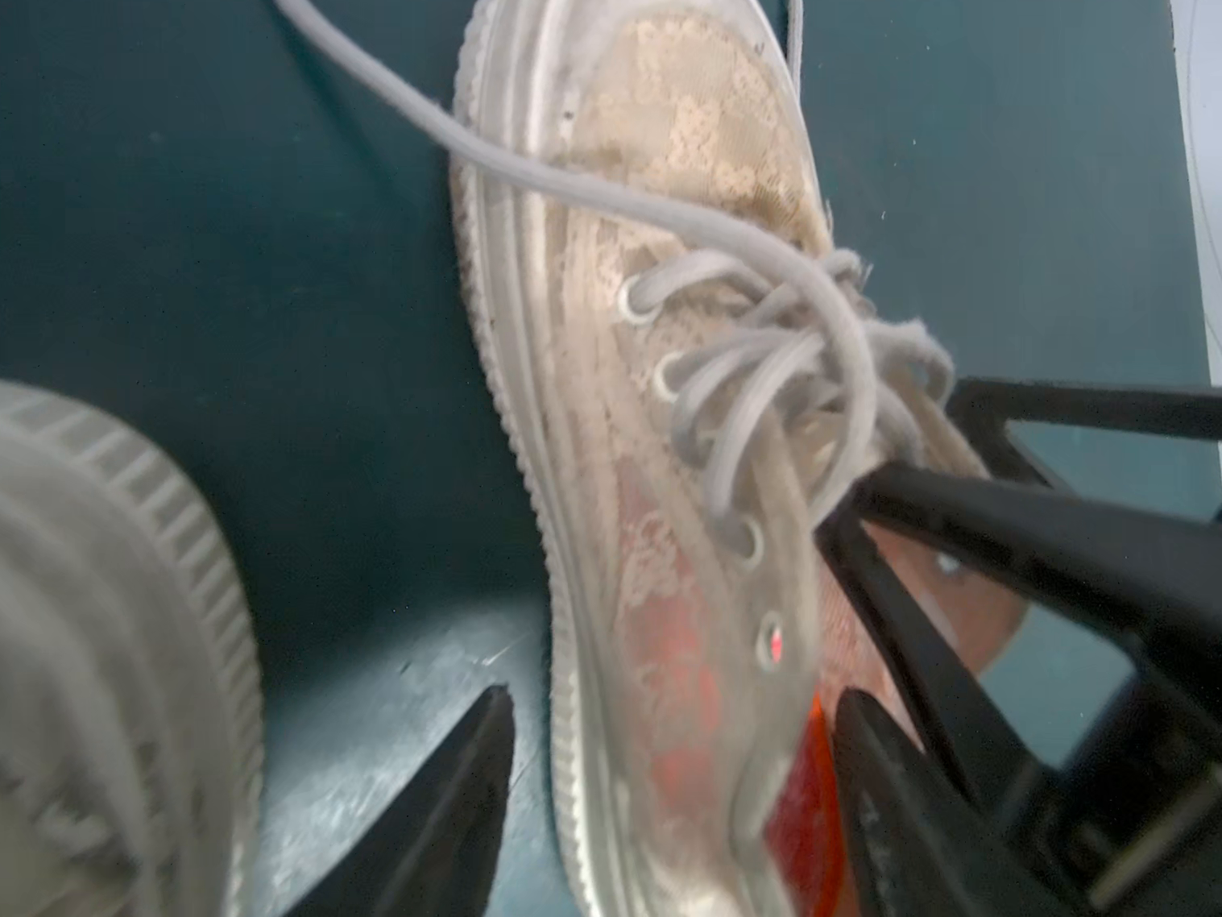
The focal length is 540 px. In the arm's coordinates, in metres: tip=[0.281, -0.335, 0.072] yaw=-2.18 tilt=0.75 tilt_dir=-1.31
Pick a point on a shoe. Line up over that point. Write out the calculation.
Shoe: at (84, 670)
Going straight down, the gripper lands at: (651, 706)
Offset right in the image ≈ -0.082 m
Offset up in the image ≈ 0.017 m
Image right, in the arm's axes = (cos(yaw), sin(yaw)) = (cos(-2.18), sin(-2.18)) = (-0.572, -0.820)
Image up, in the arm's axes = (-sin(yaw), cos(yaw)) = (0.820, -0.572)
Move = offset right * image right + offset up * image up = -0.082 * (-0.572, -0.820) + 0.017 * (0.820, -0.572) = (0.061, 0.058) m
New position = tip + move = (0.281, -0.335) + (0.061, 0.058) = (0.342, -0.277) m
Length of the move = sqrt(0.061^2 + 0.058^2) = 0.084 m
Lined up already (within 0.02 m)? 0.084 >= 0.02, so no
